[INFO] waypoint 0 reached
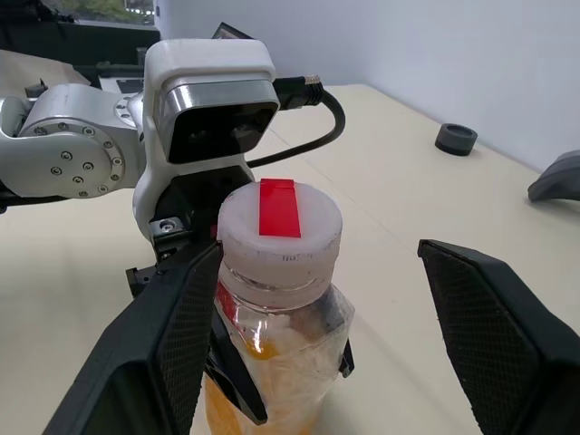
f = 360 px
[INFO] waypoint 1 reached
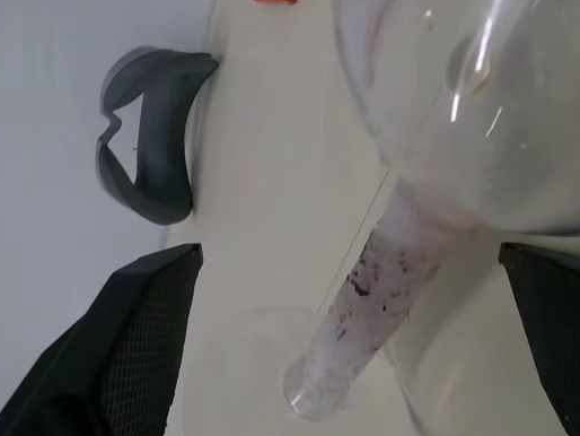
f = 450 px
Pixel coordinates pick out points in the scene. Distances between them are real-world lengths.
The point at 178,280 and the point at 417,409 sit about 8.8cm from each other.
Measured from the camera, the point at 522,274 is 8.8cm away.
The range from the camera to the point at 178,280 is 8.7cm.
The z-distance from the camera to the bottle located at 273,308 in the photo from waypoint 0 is 12.1cm.
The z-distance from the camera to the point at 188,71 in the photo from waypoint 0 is 11.5cm.
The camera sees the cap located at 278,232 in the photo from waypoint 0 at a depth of 11.2cm.
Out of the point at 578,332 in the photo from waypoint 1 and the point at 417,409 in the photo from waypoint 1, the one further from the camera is the point at 417,409 in the photo from waypoint 1.
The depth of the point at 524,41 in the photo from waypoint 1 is 10.0cm.
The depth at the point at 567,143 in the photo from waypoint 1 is 9.3cm.
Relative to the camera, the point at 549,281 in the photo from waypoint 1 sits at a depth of 7.9cm.
